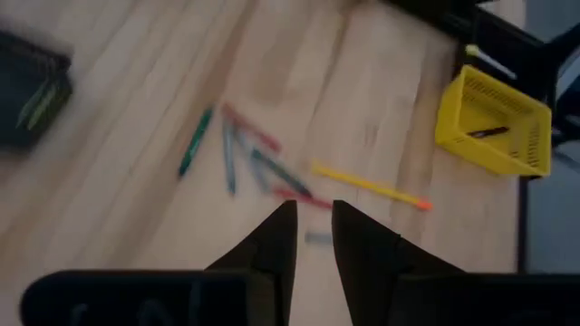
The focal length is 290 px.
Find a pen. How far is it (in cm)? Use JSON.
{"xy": [208, 113], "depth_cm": 34.0}
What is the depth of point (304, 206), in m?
0.339
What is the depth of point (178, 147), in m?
0.320
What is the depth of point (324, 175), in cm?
35.8
